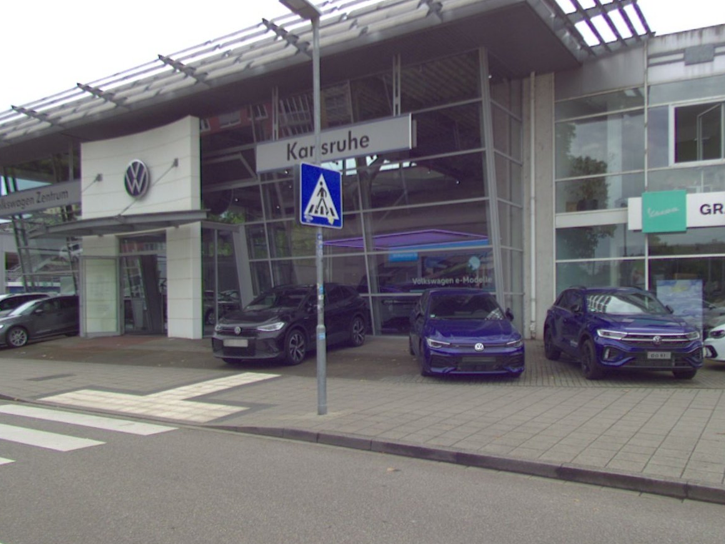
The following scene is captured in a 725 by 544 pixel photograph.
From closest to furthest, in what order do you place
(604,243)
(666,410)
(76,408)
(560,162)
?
1. (666,410)
2. (76,408)
3. (560,162)
4. (604,243)

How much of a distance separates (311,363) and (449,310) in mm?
3135

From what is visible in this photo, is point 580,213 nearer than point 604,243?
Yes

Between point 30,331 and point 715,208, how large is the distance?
1949cm

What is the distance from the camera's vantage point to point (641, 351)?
9611 mm

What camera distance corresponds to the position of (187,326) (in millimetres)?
17535

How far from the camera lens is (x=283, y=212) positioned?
68.3 feet

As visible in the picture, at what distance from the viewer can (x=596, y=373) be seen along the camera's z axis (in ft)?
33.5

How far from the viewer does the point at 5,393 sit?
430 inches

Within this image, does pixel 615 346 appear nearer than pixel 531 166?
Yes

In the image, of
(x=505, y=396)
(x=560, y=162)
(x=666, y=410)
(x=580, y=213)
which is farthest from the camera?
(x=560, y=162)

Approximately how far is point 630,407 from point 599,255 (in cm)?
1059

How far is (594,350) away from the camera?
10122 mm

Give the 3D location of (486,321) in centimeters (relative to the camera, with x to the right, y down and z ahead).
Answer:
(216, 84, 1081)

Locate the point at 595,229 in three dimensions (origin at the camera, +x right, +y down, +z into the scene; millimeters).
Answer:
(5920, -1042, 15777)

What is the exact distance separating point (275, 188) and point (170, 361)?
762 centimetres

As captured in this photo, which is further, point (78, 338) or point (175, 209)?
point (78, 338)

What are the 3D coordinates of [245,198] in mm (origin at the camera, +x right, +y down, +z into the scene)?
(-3866, -2360, 20886)

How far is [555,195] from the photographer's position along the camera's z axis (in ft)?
51.7

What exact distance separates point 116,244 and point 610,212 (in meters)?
14.6

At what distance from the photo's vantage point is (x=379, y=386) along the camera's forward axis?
10077 millimetres

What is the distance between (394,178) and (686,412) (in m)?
25.9

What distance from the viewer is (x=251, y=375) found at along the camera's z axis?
11.9 metres
